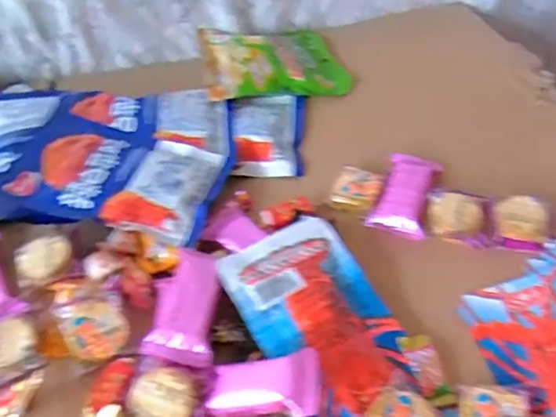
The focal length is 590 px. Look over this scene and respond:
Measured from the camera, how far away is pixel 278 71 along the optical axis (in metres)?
0.618

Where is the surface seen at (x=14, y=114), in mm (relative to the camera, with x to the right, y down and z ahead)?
(-253, -91, 570)

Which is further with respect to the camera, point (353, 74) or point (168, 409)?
point (353, 74)

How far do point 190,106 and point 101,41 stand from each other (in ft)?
0.482

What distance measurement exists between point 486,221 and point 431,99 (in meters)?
0.181

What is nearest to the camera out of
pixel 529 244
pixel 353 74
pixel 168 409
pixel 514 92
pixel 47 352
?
pixel 168 409

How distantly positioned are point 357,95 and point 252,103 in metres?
0.112

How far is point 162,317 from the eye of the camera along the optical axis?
16.85 inches

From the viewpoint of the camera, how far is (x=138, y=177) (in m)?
0.512

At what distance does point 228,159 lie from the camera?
54.6cm

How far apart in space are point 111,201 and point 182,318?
0.420ft

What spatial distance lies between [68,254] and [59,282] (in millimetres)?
27

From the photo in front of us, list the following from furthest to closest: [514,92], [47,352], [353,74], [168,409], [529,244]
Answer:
[353,74] > [514,92] > [529,244] > [47,352] > [168,409]

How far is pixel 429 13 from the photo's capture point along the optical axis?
74.0cm

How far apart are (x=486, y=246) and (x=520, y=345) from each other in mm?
85

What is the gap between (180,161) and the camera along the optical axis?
1.760 feet

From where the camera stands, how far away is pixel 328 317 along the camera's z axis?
16.71 inches

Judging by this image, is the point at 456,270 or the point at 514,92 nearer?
the point at 456,270

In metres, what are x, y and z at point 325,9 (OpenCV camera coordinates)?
(0.057, -0.236, 0.705)

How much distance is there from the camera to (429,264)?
1.558 ft

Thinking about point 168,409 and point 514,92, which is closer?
point 168,409

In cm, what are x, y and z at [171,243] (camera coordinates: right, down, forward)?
(-8.5, 2.8, 47.5)

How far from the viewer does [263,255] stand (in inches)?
18.04
